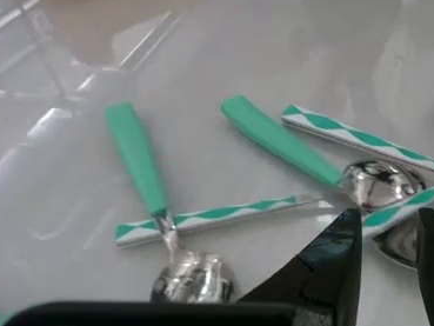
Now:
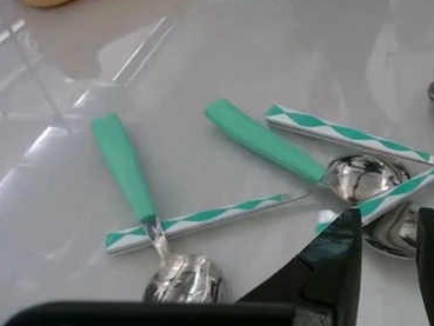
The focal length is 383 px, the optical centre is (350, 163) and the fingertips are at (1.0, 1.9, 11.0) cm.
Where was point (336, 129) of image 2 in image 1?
[353, 133]
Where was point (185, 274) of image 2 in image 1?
[195, 272]
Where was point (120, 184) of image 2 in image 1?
[132, 175]
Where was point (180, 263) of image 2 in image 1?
[191, 260]
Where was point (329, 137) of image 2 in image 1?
[346, 141]
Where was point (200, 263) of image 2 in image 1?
[211, 262]
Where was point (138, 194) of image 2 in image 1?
[150, 187]
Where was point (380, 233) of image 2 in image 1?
[393, 242]
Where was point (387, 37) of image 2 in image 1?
[398, 40]
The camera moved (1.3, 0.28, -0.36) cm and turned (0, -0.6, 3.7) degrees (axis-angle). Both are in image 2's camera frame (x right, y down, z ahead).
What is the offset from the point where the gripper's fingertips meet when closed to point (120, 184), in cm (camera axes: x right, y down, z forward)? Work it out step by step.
In image 1: (132, 175)
Lens distortion: small
Corrected for the turn = (132, 175) rotated by (0, 0.6, -3.7) degrees = (138, 189)
Parallax in x = 138 - 120 = 18 px
Pixels from centre = 138 - 350 = -212 px
Depth = (focal length * move right - pixels from centre * move ahead) / parallax = (383 * 1.3 - (-212) * (-0.36)) / 18 = (497.9 - 76.32) / 18 = 421.58 / 18 = 23.4 cm
Right of the camera = (x - centre x) * depth / focal length = (120 - 350) * 23.4 / 383 = -14.1 cm
Down from the camera = (y - centre y) * depth / focal length = (184 - 163) * 23.4 / 383 = 1.3 cm
Offset = (right, down, depth) - fingertips = (-14.1, 1.3, 23.4) - (1.0, 1.9, 11.0) = (-15.1, -0.6, 12.4) cm
Between the fingers? no
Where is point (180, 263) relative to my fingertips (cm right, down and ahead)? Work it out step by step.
In image 1: (191, 260)
Lens distortion: small
Corrected for the turn = (191, 260) rotated by (0, 0.6, -3.7) degrees = (202, 269)
Parallax in x = 202 - 180 = 22 px
Pixels from centre = 202 - 350 = -148 px
Depth = (focal length * move right - pixels from centre * move ahead) / parallax = (383 * 1.3 - (-148) * (-0.36)) / 22 = (497.9 - 53.28) / 22 = 444.62 / 22 = 20.2 cm
Right of the camera = (x - centre x) * depth / focal length = (180 - 350) * 20.2 / 383 = -9.0 cm
Down from the camera = (y - centre y) * depth / focal length = (263 - 163) * 20.2 / 383 = 5.3 cm
Offset = (right, down, depth) - fingertips = (-9.0, 5.3, 20.2) - (1.0, 1.9, 11.0) = (-10.0, 3.4, 9.2) cm
Between the fingers? no
